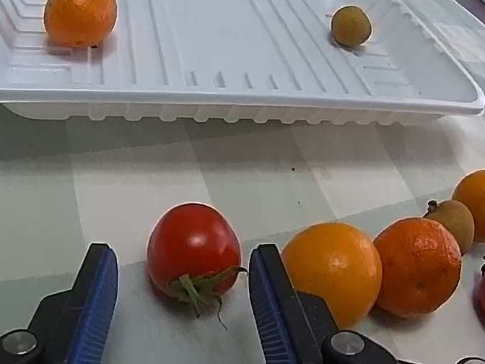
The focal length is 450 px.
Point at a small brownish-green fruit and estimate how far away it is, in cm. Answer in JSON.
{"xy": [351, 27], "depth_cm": 27.9}
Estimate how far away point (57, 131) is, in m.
0.200
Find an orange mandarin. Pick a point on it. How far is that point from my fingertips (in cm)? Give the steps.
Where the fingertips would meet: at (179, 262), depth ~ 13.1 cm
Orange mandarin: at (80, 15), depth ~ 21.9 cm
Forward = object depth - fingertip depth = 21.9 - 13.1 = 8.8 cm
Right of the fingertips ~ -5.1 cm
Down from the fingertips ~ -10.2 cm
Total distance = sqrt(forward**2 + right**2 + down**2) = sqrt(8.8**2 + (-5.1)**2 + (-10.2)**2) = 14.4 cm
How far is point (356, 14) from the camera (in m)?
0.278
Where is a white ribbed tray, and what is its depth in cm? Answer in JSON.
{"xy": [216, 109], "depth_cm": 19.3}
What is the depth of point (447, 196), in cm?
21.6
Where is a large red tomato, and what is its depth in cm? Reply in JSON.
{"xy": [193, 250], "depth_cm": 14.4}
